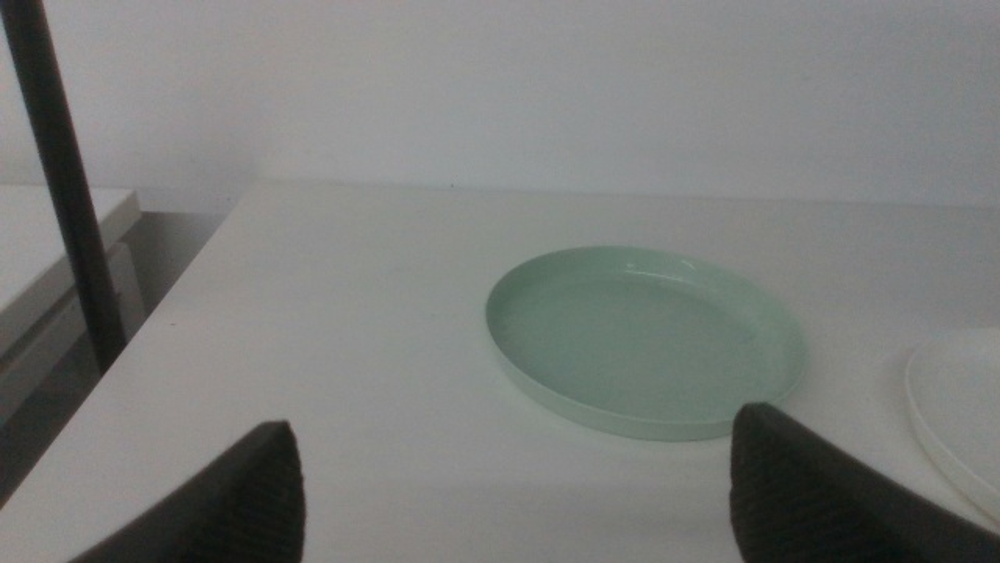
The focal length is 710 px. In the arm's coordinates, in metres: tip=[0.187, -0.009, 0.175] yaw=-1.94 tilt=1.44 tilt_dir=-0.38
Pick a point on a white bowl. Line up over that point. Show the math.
White bowl: pixel (957, 415)
Spot straight below the gripper: below the image
Gap right in the image ≈ 0.249 m
Gap up in the image ≈ 0.208 m
Image right, in the arm's axes = (cos(yaw), sin(yaw)) = (cos(-1.94), sin(-1.94)) = (-0.361, -0.933)
Image up, in the arm's axes = (-sin(yaw), cos(yaw)) = (0.933, -0.361)
Move = gap right · image right + gap up · image up = 0.249 · (-0.361, -0.933) + 0.208 · (0.933, -0.361) = (0.104, -0.307) m
Target = tip + move = (0.187, -0.009) + (0.104, -0.307) = (0.291, -0.316) m
Distance to move = √(0.104² + (-0.307)²) = 0.324 m
Lined up before the move (within 0.02 m)? 0.324 ≥ 0.02, so no
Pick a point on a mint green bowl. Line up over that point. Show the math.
Mint green bowl: pixel (647, 337)
Spot straight below the gripper: below the image
Gap right in the image ≈ 0.095 m
Gap up in the image ≈ 0.272 m
Image right, in the arm's axes = (cos(yaw), sin(yaw)) = (cos(-1.94), sin(-1.94)) = (-0.361, -0.933)
Image up, in the arm's axes = (-sin(yaw), cos(yaw)) = (0.933, -0.361)
Move = gap right · image right + gap up · image up = 0.095 · (-0.361, -0.933) + 0.272 · (0.933, -0.361) = (0.219, -0.187) m
Target = tip + move = (0.187, -0.009) + (0.219, -0.187) = (0.406, -0.196) m
Distance to move = √(0.219² + (-0.187)²) = 0.288 m
Lined up before the move (within 0.02 m)? 0.288 ≥ 0.02, so no
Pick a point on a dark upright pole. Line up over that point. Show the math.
Dark upright pole: pixel (71, 186)
Spot straight below the gripper: below the image
Gap right in the image ≈ -0.226 m
Gap up in the image ≈ 0.264 m
Image right, in the arm's axes = (cos(yaw), sin(yaw)) = (cos(-1.94), sin(-1.94)) = (-0.361, -0.933)
Image up, in the arm's axes = (-sin(yaw), cos(yaw)) = (0.933, -0.361)
Move = gap right · image right + gap up · image up = -0.226 · (-0.361, -0.933) + 0.264 · (0.933, -0.361) = (0.328, 0.116) m
Target = tip + move = (0.187, -0.009) + (0.328, 0.116) = (0.515, 0.107) m
Distance to move = √(0.328² + 0.116²) = 0.348 m
Lined up before the move (within 0.02 m)? 0.348 ≥ 0.02, so no
